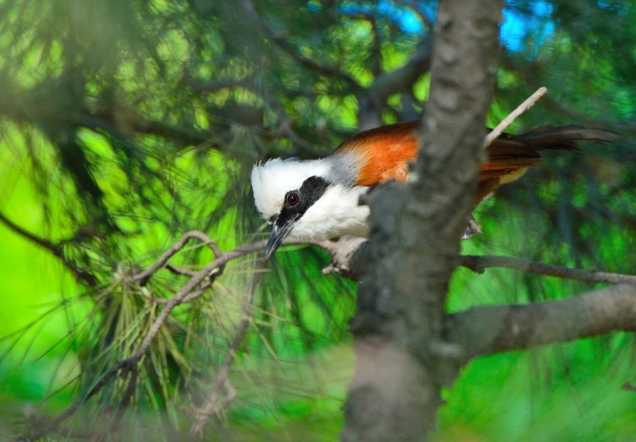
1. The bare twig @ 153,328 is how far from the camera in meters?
0.631
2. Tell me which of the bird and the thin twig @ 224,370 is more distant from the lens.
bird
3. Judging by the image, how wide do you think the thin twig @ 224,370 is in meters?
0.006
